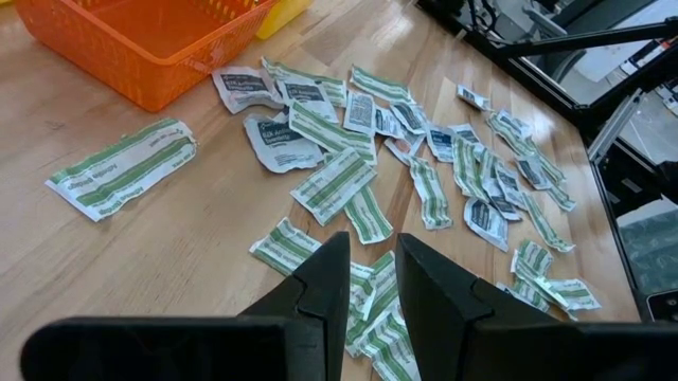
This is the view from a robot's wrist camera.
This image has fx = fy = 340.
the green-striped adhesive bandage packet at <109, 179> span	0.081 meters
